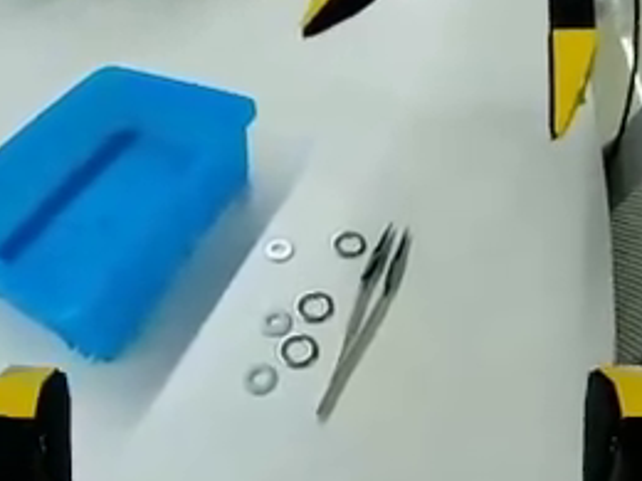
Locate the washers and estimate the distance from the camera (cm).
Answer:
(317, 307), 26.3 cm

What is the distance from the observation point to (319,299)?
0.871 feet

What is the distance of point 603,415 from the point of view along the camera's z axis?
0.09 metres

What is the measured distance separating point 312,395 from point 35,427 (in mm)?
158

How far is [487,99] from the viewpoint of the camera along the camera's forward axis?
39.8cm

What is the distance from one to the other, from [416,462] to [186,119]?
0.24 meters

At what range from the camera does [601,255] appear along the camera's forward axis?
0.29 meters

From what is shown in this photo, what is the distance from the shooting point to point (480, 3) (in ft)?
1.79

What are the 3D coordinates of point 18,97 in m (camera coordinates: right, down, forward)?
(-0.262, -0.113, 0.384)

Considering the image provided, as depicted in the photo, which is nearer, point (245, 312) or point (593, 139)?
point (245, 312)

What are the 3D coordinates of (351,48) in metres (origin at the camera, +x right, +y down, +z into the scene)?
(0.028, -0.174, 0.450)

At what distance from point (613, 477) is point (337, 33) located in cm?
46.4

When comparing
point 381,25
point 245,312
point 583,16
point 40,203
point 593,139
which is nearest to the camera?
point 583,16

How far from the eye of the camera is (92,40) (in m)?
0.45

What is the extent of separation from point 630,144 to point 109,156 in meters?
0.38

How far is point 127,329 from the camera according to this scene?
23.8cm

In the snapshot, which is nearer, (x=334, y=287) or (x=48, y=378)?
(x=48, y=378)

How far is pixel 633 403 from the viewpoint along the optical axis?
89 mm
